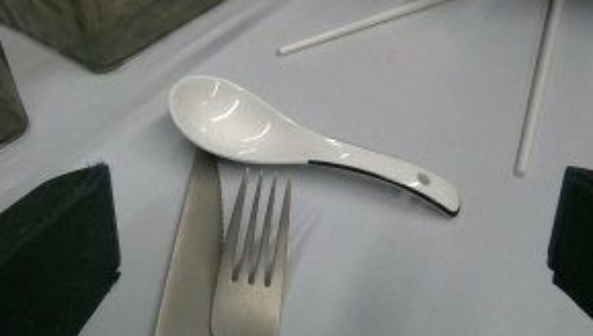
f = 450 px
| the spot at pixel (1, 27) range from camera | 248 mm |
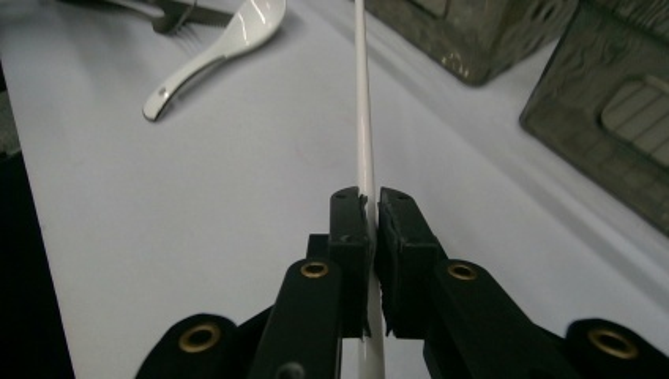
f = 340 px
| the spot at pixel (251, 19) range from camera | 264 mm |
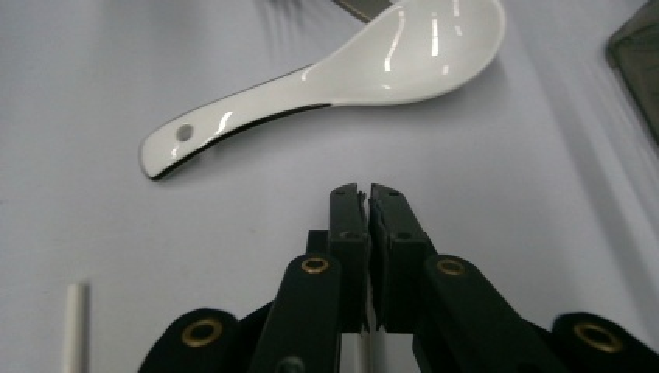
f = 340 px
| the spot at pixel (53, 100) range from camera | 128 mm |
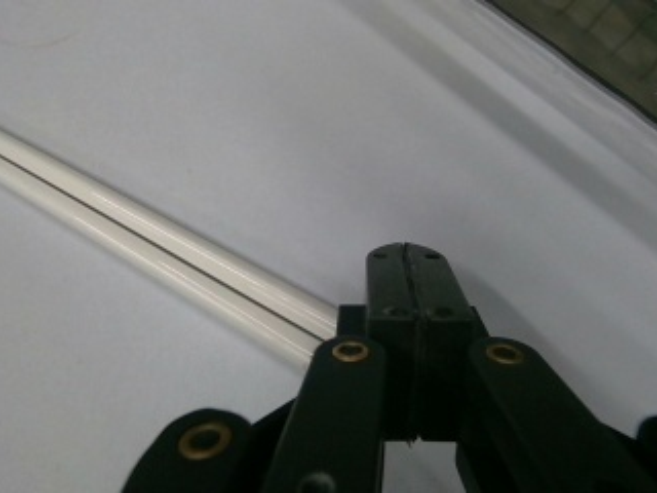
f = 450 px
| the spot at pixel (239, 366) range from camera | 93 mm |
